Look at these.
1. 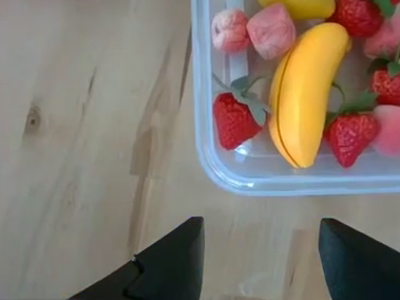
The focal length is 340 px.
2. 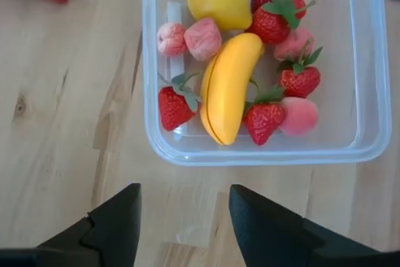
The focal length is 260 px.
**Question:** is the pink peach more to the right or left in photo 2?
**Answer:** Right

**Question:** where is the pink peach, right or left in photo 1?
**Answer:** Right

